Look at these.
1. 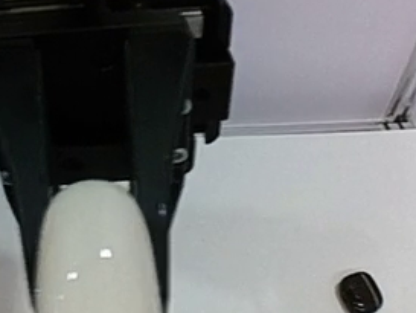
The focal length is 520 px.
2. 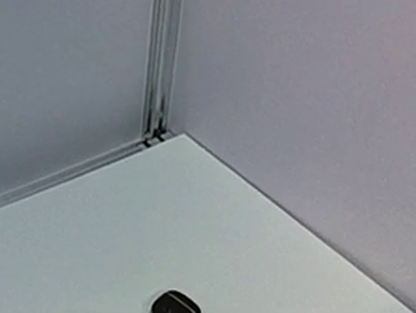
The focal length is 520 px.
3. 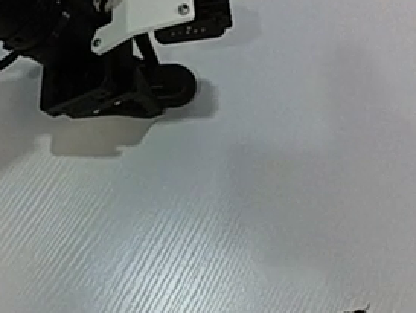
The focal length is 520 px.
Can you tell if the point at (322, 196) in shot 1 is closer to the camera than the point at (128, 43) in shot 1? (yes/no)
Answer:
no
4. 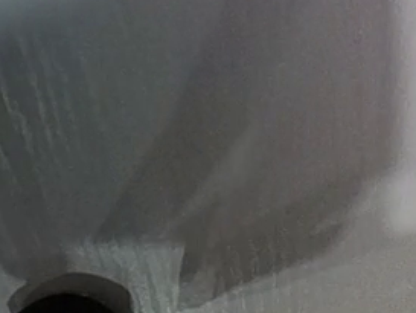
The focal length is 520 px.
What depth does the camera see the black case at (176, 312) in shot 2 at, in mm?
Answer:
574mm
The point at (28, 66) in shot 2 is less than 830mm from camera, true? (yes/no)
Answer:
yes
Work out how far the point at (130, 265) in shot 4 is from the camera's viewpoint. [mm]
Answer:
99mm
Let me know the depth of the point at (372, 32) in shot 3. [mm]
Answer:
493mm
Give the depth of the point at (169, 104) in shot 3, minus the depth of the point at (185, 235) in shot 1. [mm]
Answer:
-170mm
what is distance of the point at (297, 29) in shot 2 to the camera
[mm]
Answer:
633mm
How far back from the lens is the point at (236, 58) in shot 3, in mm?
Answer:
468mm
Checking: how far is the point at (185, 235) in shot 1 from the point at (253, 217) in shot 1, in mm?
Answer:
91mm
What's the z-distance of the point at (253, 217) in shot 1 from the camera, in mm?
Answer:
639mm
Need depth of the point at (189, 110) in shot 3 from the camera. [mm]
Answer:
443mm
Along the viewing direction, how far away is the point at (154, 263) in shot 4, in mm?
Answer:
99mm
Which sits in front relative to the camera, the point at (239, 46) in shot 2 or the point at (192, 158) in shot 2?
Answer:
the point at (239, 46) in shot 2
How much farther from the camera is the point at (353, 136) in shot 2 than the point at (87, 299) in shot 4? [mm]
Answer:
530mm
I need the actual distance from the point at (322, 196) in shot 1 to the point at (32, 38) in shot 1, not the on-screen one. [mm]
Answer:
582mm
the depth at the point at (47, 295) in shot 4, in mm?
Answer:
100mm
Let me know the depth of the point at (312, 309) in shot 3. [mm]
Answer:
385mm
